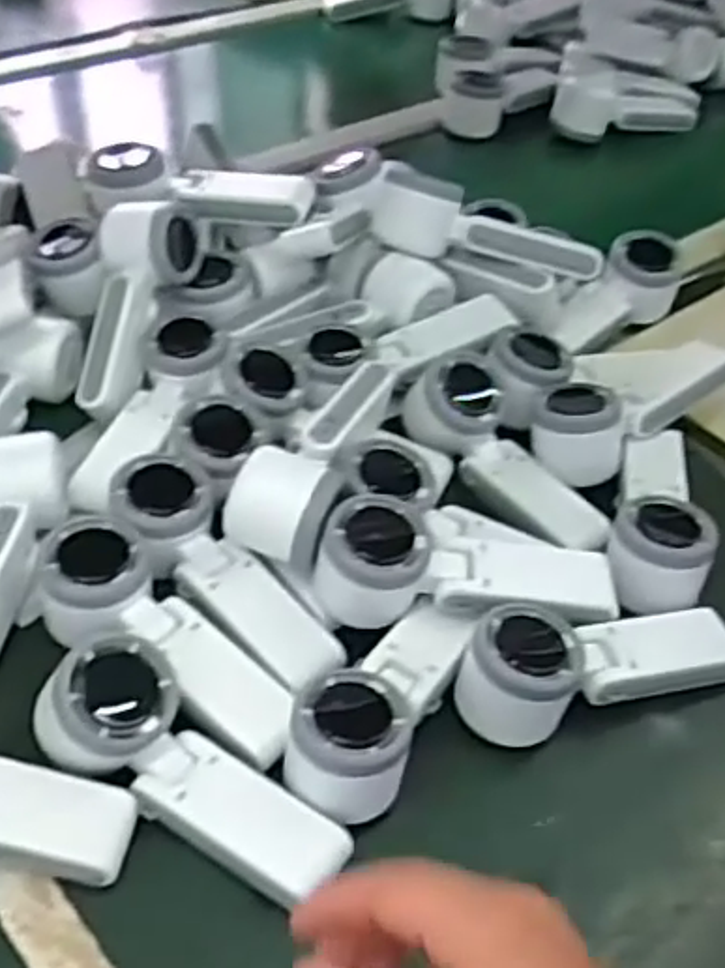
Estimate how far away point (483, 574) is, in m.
0.553
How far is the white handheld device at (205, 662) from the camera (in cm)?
54.6
